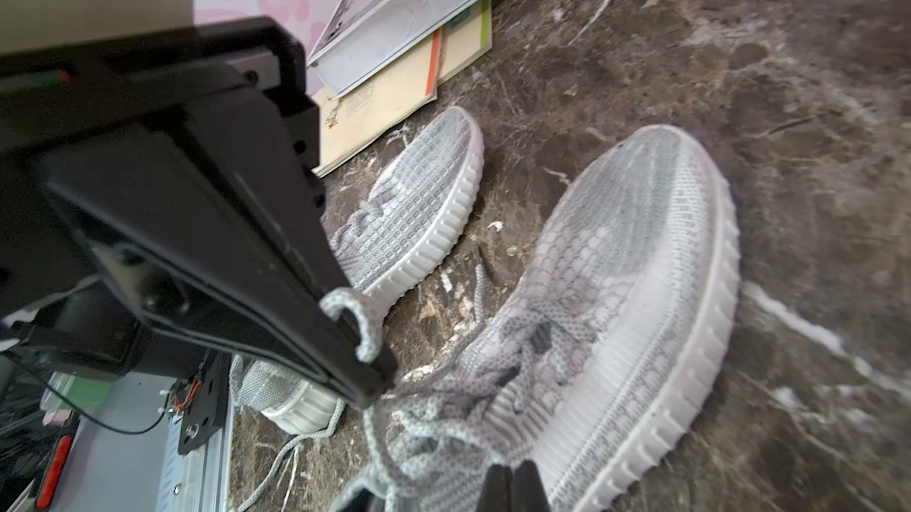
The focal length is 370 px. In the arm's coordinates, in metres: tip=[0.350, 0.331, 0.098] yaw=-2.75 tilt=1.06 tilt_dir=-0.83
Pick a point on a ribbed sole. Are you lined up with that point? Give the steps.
Ribbed sole: at (669, 416)
Going straight down, the gripper lands at: (577, 487)
Gap right in the image ≈ 0.033 m
Gap up in the image ≈ 0.021 m
Image right, in the arm's axes = (cos(yaw), sin(yaw)) = (cos(-2.75), sin(-2.75)) = (-0.924, -0.382)
Image up, in the arm's axes = (-sin(yaw), cos(yaw)) = (0.382, -0.924)
Move = gap right × image right + gap up × image up = 0.033 × (-0.924, -0.382) + 0.021 × (0.382, -0.924) = (-0.022, -0.032) m
New position = tip + move = (0.350, 0.331) + (-0.022, -0.032) = (0.328, 0.299) m
Distance to move = √((-0.022)² + (-0.032)²) = 0.039 m
Lined up (within 0.02 m)? 0.039 ≥ 0.02, so no
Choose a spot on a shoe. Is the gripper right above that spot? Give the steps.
Shoe: at (577, 389)
Going straight down, the gripper lands at: (577, 487)
Gap right in the image ≈ 0.005 m
Gap up in the image ≈ 0.030 m
Image right, in the arm's axes = (cos(yaw), sin(yaw)) = (cos(-2.75), sin(-2.75)) = (-0.924, -0.382)
Image up, in the arm's axes = (-sin(yaw), cos(yaw)) = (0.382, -0.924)
Move = gap right × image right + gap up × image up = 0.005 × (-0.924, -0.382) + 0.030 × (0.382, -0.924) = (0.007, -0.030) m
New position = tip + move = (0.350, 0.331) + (0.007, -0.030) = (0.357, 0.301) m
Distance to move = √(0.007² + (-0.030)²) = 0.031 m
Lined up (within 0.02 m)? 0.031 ≥ 0.02, so no
